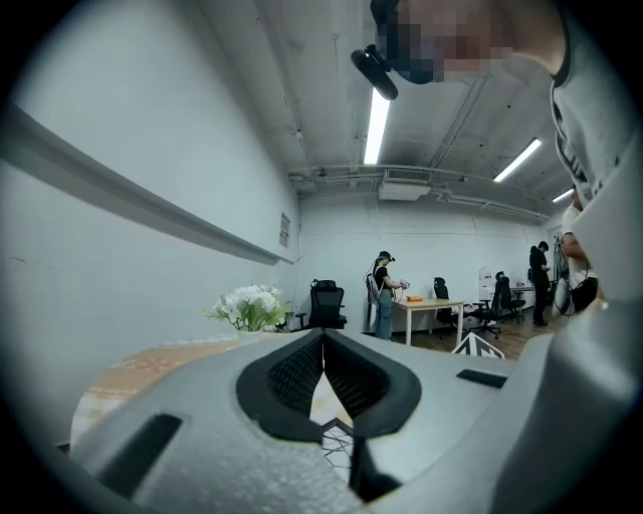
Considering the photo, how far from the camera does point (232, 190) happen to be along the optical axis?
1.234m

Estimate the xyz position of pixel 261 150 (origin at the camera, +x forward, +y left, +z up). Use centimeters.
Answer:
(166.2, 75.2, 133.3)

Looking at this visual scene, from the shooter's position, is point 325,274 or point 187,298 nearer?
point 187,298

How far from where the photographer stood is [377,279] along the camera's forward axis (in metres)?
2.326

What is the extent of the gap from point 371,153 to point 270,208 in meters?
1.596

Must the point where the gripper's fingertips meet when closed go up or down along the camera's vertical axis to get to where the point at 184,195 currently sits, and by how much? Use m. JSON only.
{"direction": "up", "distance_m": 0.430}

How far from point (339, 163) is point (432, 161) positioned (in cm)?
184.9

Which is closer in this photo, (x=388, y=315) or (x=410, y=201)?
(x=388, y=315)

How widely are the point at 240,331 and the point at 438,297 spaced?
10.520ft

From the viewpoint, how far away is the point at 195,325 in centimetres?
93.0

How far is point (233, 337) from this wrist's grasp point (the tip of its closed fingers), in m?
0.831

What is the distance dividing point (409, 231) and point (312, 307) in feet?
8.141

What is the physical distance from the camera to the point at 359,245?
3019 millimetres

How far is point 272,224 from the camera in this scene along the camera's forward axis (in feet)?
6.819

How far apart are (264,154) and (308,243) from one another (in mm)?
1879

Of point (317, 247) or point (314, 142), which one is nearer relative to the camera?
point (314, 142)

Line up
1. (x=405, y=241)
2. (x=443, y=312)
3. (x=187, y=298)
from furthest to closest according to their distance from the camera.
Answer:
(x=405, y=241), (x=443, y=312), (x=187, y=298)

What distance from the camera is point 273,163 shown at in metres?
2.034

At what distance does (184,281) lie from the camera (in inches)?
34.97

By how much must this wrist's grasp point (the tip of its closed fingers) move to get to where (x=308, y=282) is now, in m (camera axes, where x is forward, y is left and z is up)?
(2.901, 0.232, -0.547)

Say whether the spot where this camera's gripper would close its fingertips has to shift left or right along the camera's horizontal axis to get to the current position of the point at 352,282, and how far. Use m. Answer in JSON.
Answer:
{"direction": "right", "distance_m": 0.625}

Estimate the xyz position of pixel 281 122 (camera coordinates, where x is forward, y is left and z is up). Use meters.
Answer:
(1.616, 0.509, 1.738)

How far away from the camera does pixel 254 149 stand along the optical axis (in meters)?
1.512

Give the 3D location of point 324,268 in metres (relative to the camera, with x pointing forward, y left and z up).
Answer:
(3.028, -0.080, -0.315)

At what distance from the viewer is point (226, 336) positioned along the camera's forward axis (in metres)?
0.666

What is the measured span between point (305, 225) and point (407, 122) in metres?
2.665

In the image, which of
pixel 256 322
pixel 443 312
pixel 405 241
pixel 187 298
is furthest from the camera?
pixel 405 241
